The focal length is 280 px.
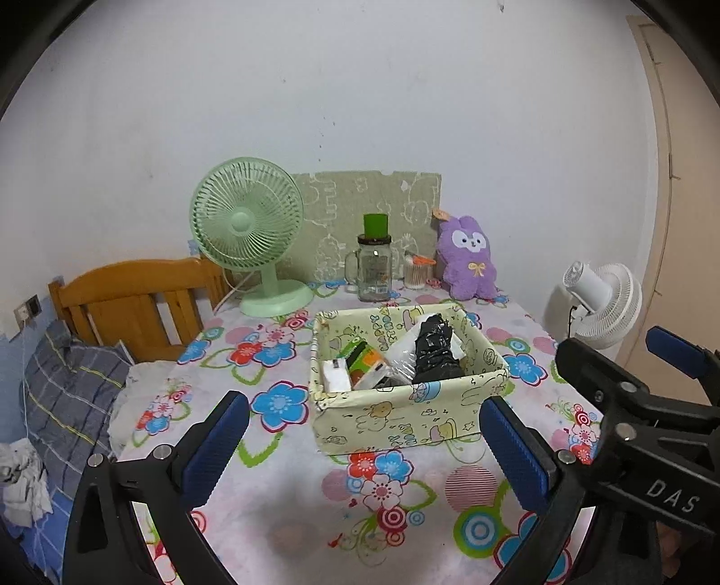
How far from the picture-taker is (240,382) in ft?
1.224

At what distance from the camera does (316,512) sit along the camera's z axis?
0.691 feet

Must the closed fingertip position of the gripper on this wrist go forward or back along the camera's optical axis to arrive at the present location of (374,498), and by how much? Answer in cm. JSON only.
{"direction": "forward", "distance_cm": 9.4}

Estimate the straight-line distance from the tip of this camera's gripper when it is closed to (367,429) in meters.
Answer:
0.136

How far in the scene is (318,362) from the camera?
0.271 metres

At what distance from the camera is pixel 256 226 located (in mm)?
430

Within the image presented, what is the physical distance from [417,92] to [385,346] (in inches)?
24.01

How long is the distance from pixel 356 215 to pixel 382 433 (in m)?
0.541

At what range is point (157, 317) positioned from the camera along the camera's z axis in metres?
0.709

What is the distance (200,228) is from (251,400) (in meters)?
0.323

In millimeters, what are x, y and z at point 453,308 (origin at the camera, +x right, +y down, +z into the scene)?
(124, -8, 365)

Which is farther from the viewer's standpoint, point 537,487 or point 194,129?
point 194,129

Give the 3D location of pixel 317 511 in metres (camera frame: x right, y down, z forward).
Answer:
(-0.042, 0.186, 0.211)

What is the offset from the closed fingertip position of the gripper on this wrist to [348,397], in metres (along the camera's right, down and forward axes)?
(-0.012, 0.033, 0.091)

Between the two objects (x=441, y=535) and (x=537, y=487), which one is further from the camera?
(x=441, y=535)

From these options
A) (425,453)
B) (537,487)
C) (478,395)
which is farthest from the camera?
(425,453)

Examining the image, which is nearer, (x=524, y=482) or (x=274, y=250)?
(x=524, y=482)

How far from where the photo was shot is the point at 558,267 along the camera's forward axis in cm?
75.2

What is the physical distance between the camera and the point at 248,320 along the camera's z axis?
541mm

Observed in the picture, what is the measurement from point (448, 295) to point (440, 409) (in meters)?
0.421

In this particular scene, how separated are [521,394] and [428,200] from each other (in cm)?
51.1

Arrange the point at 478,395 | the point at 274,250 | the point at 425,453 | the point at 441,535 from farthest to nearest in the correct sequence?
1. the point at 274,250
2. the point at 425,453
3. the point at 478,395
4. the point at 441,535

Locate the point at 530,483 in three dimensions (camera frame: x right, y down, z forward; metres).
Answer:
(0.051, 0.051, 0.061)

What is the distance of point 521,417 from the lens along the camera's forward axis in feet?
0.975

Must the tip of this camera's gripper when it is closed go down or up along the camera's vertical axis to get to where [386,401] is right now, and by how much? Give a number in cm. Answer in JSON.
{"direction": "down", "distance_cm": 3.9}

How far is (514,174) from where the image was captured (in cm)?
61.3

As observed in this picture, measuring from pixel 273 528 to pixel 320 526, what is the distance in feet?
0.145
